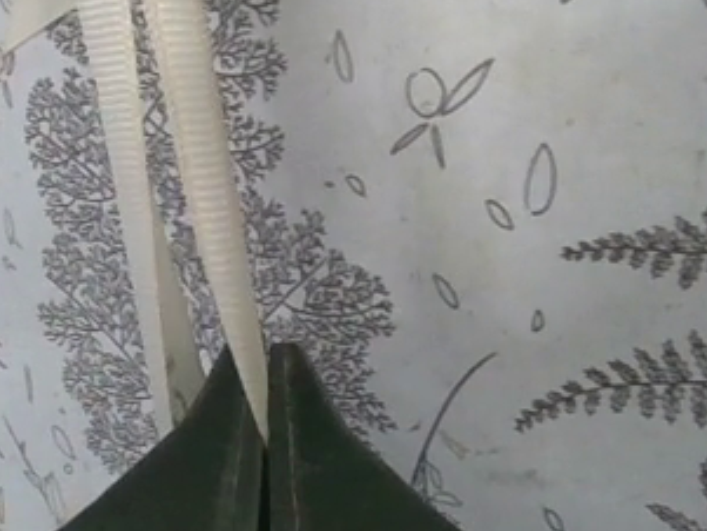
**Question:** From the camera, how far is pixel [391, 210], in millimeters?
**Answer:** 153

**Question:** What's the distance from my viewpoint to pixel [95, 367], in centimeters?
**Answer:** 20.7

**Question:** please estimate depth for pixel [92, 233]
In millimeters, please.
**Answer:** 195

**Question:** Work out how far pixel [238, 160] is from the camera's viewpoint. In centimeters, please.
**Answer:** 16.8

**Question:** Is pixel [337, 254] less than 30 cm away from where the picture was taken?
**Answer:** Yes.

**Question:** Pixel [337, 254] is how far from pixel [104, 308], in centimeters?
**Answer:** 6.2

